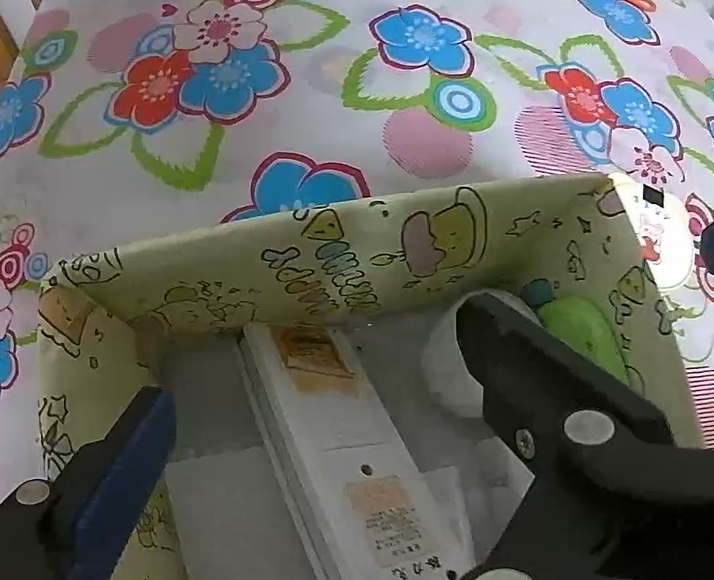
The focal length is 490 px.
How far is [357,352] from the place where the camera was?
0.716 feet

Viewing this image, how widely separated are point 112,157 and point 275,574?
0.24 metres

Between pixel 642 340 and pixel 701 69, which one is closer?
pixel 642 340

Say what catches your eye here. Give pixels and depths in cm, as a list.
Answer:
- white remote (358, 468): 15.1 cm
- cartoon-print storage box (342, 255): 15.7 cm

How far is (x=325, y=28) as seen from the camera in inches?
12.14

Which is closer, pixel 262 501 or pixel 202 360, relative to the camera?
pixel 262 501

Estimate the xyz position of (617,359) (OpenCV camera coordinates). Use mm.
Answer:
(92, 26, 153)

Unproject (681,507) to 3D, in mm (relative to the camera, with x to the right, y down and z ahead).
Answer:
(39, 27, 45)

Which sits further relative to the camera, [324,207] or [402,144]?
[402,144]

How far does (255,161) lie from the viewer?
262mm

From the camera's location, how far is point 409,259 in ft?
0.55

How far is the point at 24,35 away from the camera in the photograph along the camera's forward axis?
0.47m

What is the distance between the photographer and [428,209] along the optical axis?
0.15 metres

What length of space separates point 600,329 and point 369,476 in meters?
0.10

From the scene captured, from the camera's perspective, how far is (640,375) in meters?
0.14

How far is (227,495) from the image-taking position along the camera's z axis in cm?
16.6

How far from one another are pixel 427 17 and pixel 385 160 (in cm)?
14.6

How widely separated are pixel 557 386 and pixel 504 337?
16 mm
